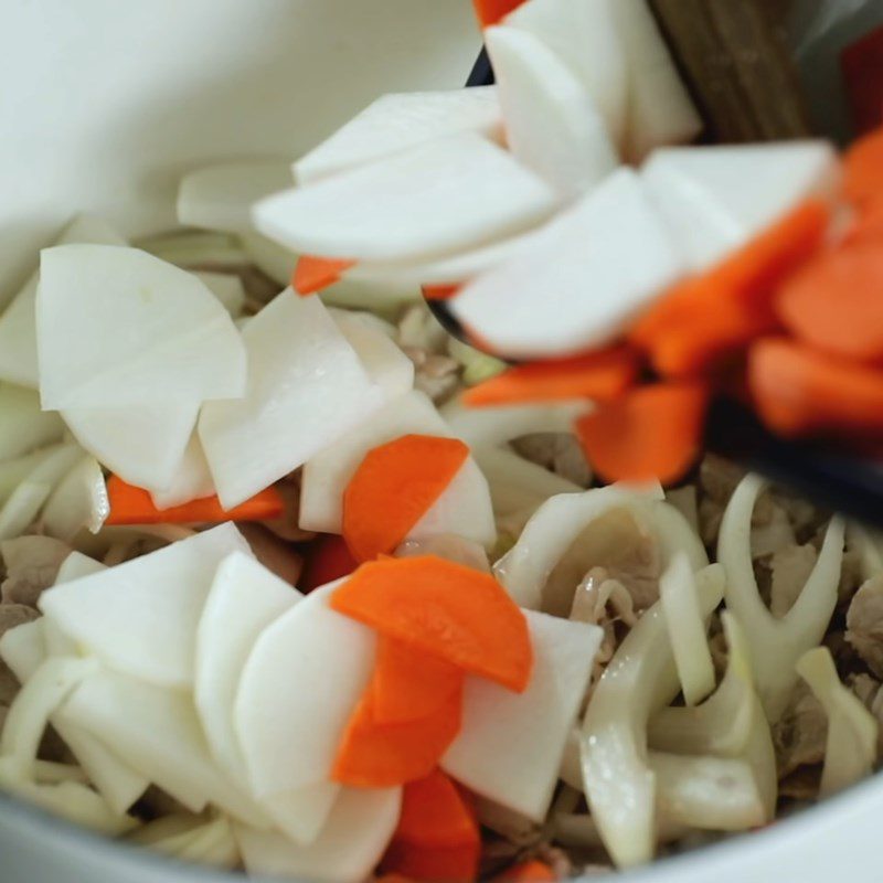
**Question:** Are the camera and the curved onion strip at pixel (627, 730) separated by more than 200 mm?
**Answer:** Yes

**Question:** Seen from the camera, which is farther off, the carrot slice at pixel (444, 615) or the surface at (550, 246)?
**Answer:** The carrot slice at pixel (444, 615)

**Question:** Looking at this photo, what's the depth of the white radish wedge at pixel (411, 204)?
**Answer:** 285 mm

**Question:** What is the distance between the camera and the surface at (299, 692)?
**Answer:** 329 mm

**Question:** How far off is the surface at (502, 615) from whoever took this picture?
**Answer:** 341 mm

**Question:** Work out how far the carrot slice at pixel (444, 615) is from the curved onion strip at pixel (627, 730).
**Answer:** 38 mm

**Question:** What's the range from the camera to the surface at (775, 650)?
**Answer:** 354 mm

